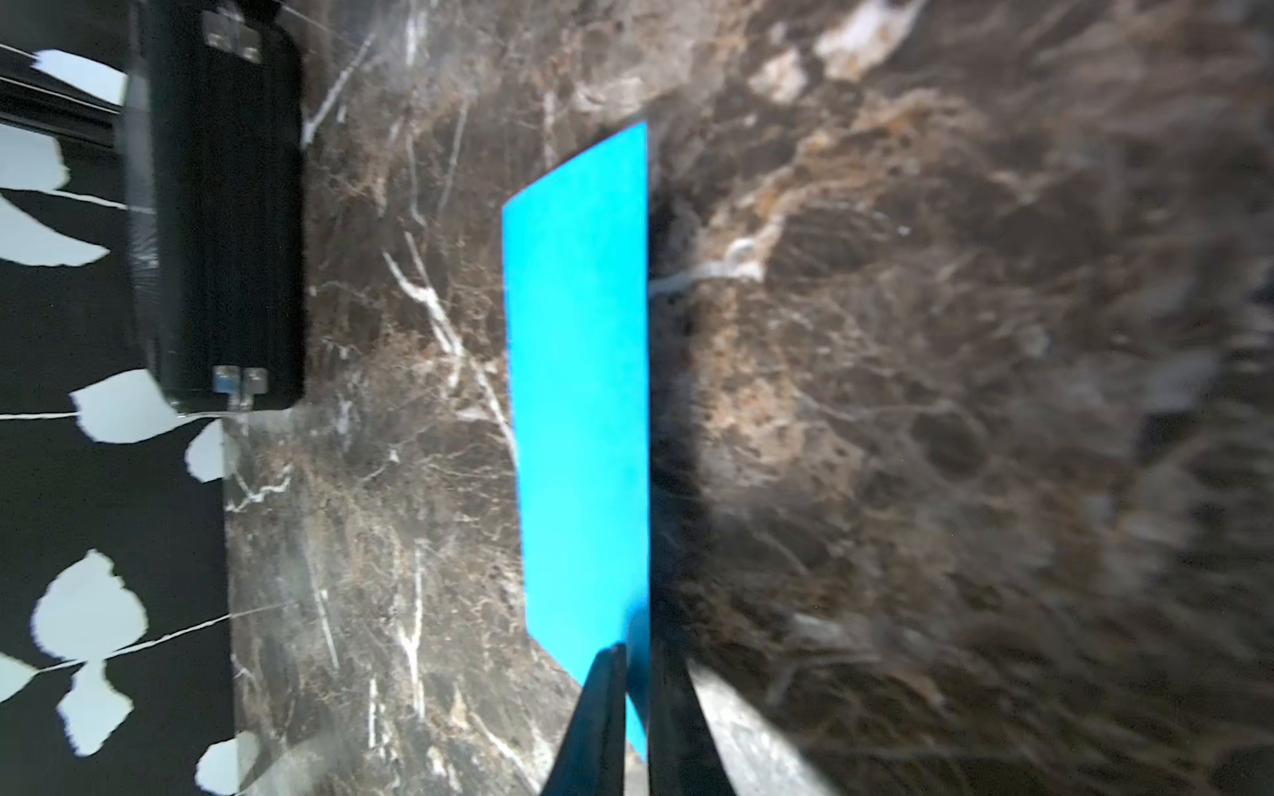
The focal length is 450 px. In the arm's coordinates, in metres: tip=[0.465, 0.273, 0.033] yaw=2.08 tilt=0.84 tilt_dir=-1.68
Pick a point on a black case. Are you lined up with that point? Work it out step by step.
Black case: pixel (210, 139)
Going straight down, the gripper lands at: (674, 637)
Offset right in the image ≈ -0.260 m
Offset up in the image ≈ 0.178 m
Image right, in the arm's axes = (cos(yaw), sin(yaw)) = (cos(2.08), sin(2.08)) = (-0.487, 0.873)
Image up, in the arm's axes = (-sin(yaw), cos(yaw)) = (-0.873, -0.487)
Move = offset right × image right + offset up × image up = -0.260 × (-0.487, 0.873) + 0.178 × (-0.873, -0.487) = (-0.029, -0.314) m
New position = tip + move = (0.465, 0.273) + (-0.029, -0.314) = (0.436, -0.041) m
Length of the move = √((-0.029)² + (-0.314)²) = 0.315 m
Lined up (within 0.02 m)? 0.315 ≥ 0.02, so no
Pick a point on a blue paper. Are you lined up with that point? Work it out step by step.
Blue paper: pixel (577, 219)
Going straight down, the gripper lands at: (674, 637)
Offset right in the image ≈ -0.020 m
Offset up in the image ≈ 0.093 m
Image right, in the arm's axes = (cos(yaw), sin(yaw)) = (cos(2.08), sin(2.08)) = (-0.487, 0.873)
Image up, in the arm's axes = (-sin(yaw), cos(yaw)) = (-0.873, -0.487)
Move = offset right × image right + offset up × image up = -0.020 × (-0.487, 0.873) + 0.093 × (-0.873, -0.487) = (-0.071, -0.063) m
New position = tip + move = (0.465, 0.273) + (-0.071, -0.063) = (0.394, 0.210) m
Length of the move = √((-0.071)² + (-0.063)²) = 0.095 m
Lined up (within 0.02 m)? 0.095 ≥ 0.02, so no
